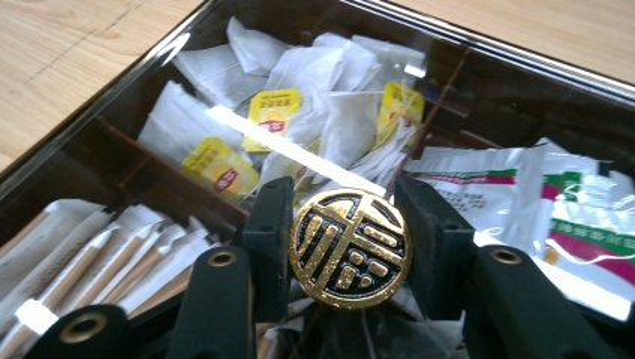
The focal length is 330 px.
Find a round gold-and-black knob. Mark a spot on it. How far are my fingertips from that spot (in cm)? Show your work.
Where the fingertips would meet: pixel (342, 204), depth ≈ 11.2 cm
Round gold-and-black knob: pixel (349, 249), depth ≈ 8.5 cm
Forward = object depth - fingertip depth = 8.5 - 11.2 = -2.7 cm
Right of the fingertips ≈ 0.0 cm
Down from the fingertips ≈ 1.0 cm
Total distance = √(forward² + right² + down²) = √((-2.7)² + 0.0² + 1.0²) = 2.9 cm
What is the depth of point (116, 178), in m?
0.163
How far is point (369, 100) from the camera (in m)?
0.154
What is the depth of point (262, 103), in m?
0.160
